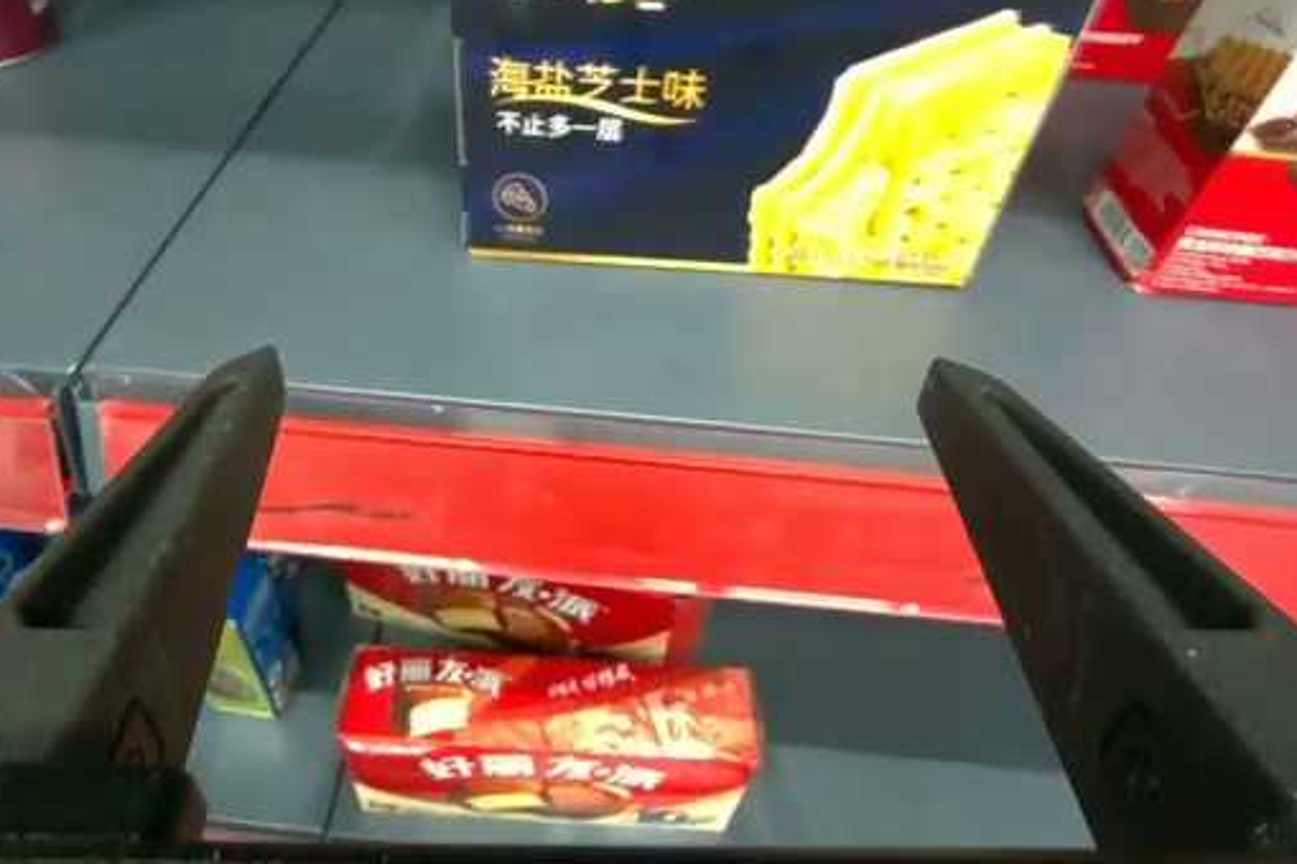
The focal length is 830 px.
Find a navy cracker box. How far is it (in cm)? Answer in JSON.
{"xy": [752, 108], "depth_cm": 23.5}
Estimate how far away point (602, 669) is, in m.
0.484
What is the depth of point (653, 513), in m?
0.227
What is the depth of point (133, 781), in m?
0.060
